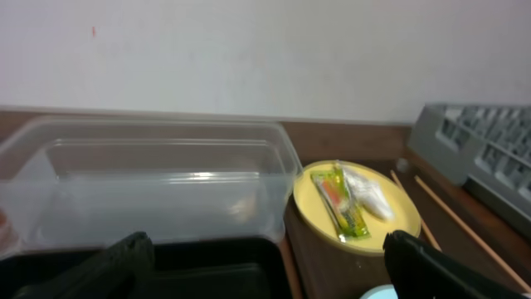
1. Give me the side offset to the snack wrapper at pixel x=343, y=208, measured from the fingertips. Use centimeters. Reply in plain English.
To line the gripper up with the snack wrapper at pixel x=343, y=208, it needs to move 11.3 centimetres right.
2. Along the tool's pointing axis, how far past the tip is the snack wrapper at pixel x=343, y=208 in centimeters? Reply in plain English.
The approach-axis offset between the TCP and the snack wrapper at pixel x=343, y=208 is 25.0 centimetres.
